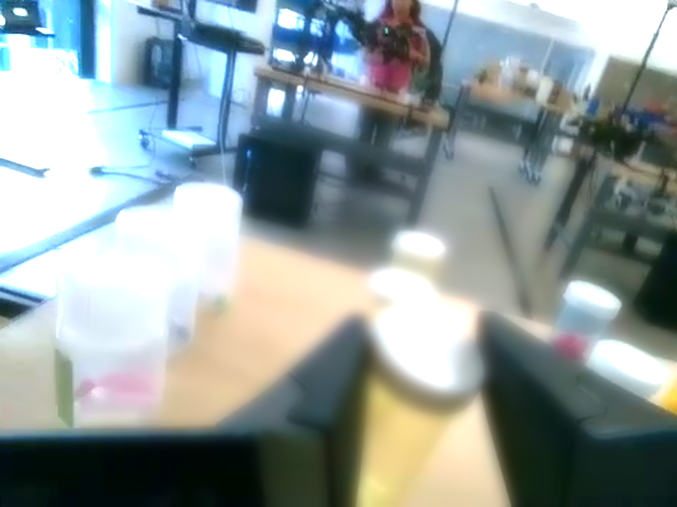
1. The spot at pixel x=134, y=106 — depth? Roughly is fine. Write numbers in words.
Four hundred fifty-five centimetres
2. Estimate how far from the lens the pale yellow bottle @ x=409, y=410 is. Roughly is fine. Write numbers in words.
Nine centimetres
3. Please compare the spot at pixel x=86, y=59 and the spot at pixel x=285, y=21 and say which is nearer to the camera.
The spot at pixel x=285, y=21
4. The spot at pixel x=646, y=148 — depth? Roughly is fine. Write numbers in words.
Three hundred eight centimetres
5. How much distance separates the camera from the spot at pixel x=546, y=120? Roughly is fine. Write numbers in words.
Four hundred nineteen centimetres
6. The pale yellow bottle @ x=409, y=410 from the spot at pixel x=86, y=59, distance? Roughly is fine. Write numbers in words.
Five hundred forty-two centimetres
